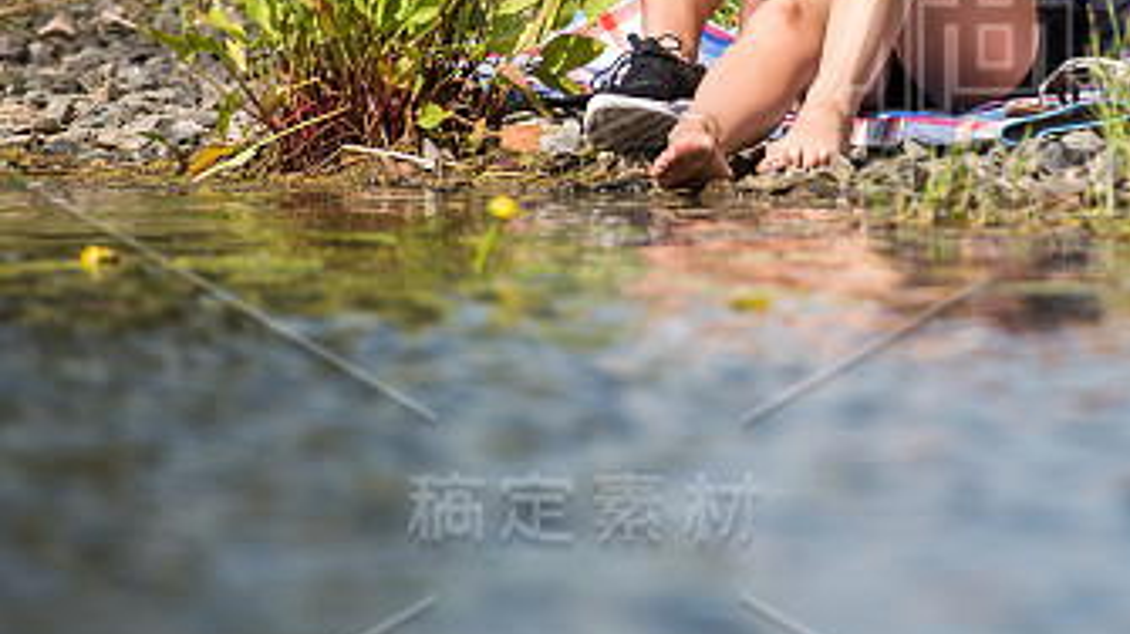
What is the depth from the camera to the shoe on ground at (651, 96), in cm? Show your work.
Opposite edges: (669, 36), (603, 150)
Real span across the view: about 27.1 cm
Span in pixels = sqrt((669 - 603)^2 + (150 - 36)^2) = 132 px
Focal length: about 6210 px
Distance from the camera = focal length * real span / span in pixels = 6210 * 27.1 / 132 = 1274.9 cm
